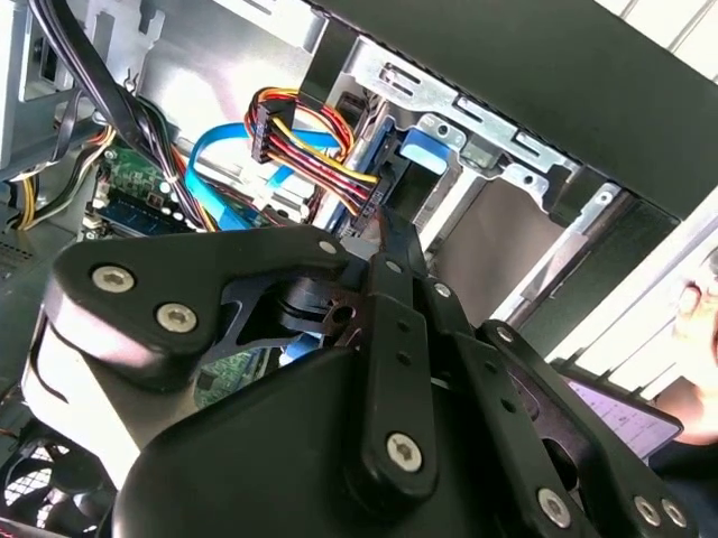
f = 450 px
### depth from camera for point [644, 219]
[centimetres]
14 centimetres

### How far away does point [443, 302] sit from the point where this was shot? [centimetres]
12 centimetres

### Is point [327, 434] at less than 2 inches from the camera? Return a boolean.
false

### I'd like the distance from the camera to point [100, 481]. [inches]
13 inches

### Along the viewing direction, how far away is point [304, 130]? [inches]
8 inches

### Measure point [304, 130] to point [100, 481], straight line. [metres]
0.31 metres

